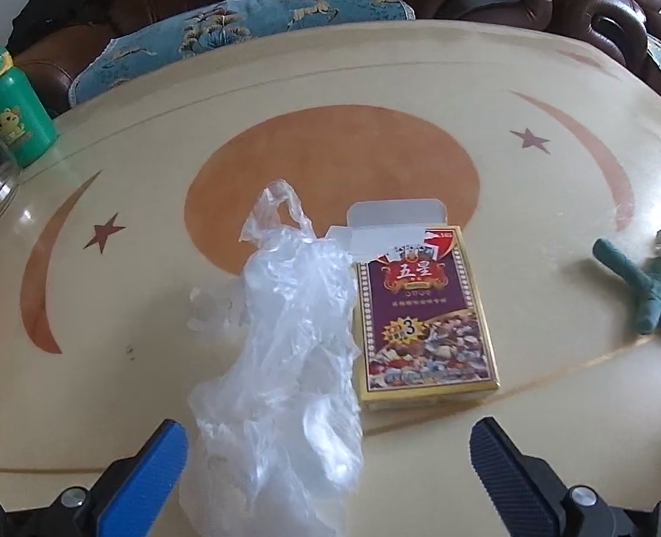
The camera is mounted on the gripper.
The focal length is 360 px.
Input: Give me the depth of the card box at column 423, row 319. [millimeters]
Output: 154 mm.
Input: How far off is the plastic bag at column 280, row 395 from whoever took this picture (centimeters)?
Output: 11.2 cm.
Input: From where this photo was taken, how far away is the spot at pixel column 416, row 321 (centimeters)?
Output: 15.3 cm.
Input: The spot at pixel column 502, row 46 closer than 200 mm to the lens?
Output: No.
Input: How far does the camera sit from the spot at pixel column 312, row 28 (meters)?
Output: 0.476 m.
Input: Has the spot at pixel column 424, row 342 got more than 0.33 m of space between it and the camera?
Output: No.
